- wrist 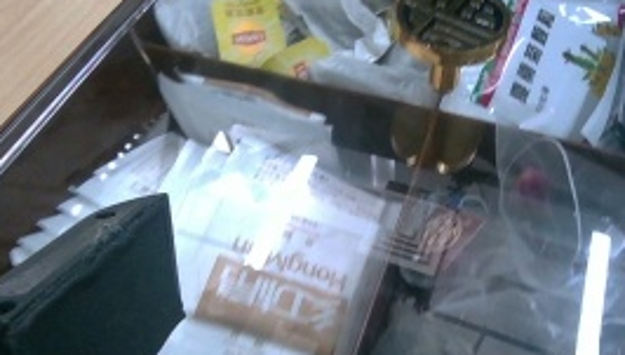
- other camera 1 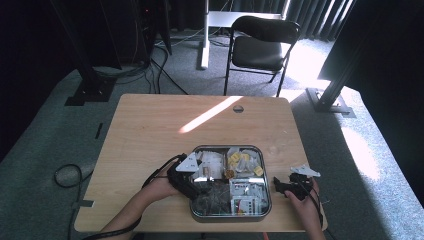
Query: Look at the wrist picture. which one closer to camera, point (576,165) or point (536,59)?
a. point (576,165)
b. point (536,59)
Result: a.
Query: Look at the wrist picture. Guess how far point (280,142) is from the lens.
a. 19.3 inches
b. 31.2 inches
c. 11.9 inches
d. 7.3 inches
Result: d.
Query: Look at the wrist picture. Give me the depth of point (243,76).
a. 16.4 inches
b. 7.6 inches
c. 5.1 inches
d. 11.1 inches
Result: b.
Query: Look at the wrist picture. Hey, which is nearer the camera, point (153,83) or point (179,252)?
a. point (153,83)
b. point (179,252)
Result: b.
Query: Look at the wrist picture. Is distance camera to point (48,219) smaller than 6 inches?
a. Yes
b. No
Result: b.
